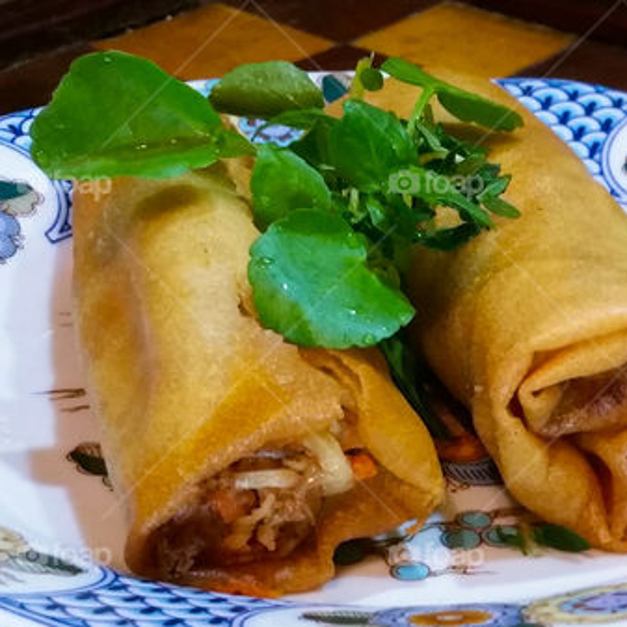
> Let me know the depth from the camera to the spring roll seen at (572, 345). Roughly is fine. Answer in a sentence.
The spring roll seen at (572, 345) lies at roughly 17 inches from the camera.
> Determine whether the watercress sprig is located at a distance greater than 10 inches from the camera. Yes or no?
yes
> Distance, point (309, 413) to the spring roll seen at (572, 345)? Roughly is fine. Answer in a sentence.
Measured point to point, point (309, 413) and the spring roll seen at (572, 345) are 2 inches apart.
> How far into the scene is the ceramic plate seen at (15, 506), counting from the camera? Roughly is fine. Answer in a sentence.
From the viewpoint of this photo, the ceramic plate seen at (15, 506) is 17 inches away.
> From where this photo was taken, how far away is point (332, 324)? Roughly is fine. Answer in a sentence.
Seen from the camera, point (332, 324) lies at a depth of 16 inches.
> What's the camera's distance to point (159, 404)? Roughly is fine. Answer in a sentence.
The depth at point (159, 404) is 16 inches.
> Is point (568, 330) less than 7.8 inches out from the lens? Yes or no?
no
